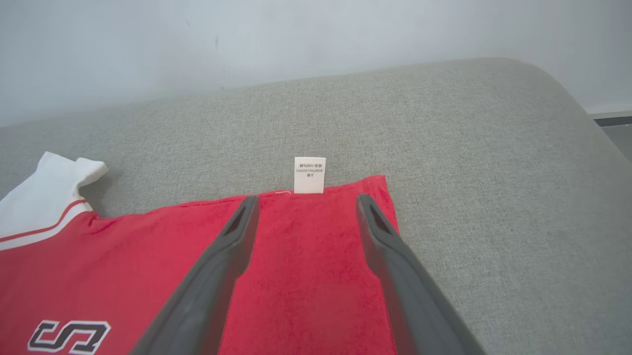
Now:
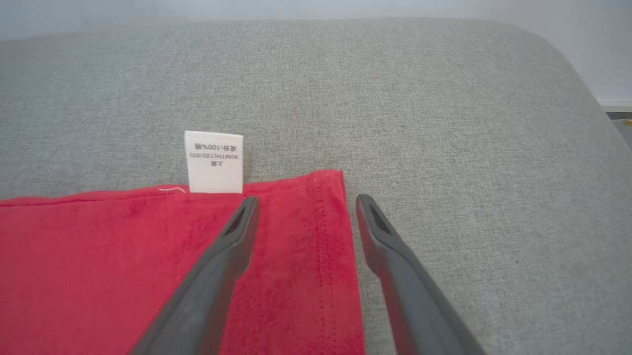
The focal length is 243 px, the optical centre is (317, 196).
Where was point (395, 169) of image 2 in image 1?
[419, 174]
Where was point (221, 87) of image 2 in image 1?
[296, 129]
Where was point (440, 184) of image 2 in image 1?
[452, 182]
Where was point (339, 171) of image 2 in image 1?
[383, 176]
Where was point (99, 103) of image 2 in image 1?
[219, 145]
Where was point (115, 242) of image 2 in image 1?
hidden
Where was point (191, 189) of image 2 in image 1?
[295, 191]
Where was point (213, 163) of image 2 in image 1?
[308, 175]
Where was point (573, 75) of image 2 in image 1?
[560, 95]
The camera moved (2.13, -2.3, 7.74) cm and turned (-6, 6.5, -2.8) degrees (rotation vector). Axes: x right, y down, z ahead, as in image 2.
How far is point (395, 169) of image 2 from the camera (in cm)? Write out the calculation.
Same point in image 1: (419, 174)
Lens distortion: small
Corrected for the turn = (419, 174) rotated by (6, -6.5, 2.8) degrees = (391, 154)
Shift in y = 154 - 169 = -15 px
Pixels from centre = 154 - 196 = -42 px
Depth = (focal length * move down - pixels from centre * move ahead) / shift = (243 * (-2.3) - (-42) * 7.74) / (-15) = (-558.9 - (-325.08)) / (-15) = -233.82 / (-15) = 15.6 cm
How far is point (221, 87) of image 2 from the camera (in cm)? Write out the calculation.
Same point in image 1: (296, 129)
Lens distortion: small
Corrected for the turn = (296, 129) rotated by (6, -6.5, 2.8) degrees = (271, 98)
Shift in x = 271 - 221 = 50 px
Pixels from centre = 271 - 317 = -46 px
Depth = (focal length * move right - pixels from centre * move ahead) / shift = (243 * 2.13 - (-46) * 7.74) / 50 = (517.59 - (-356.04)) / 50 = 873.63 / 50 = 17.5 cm
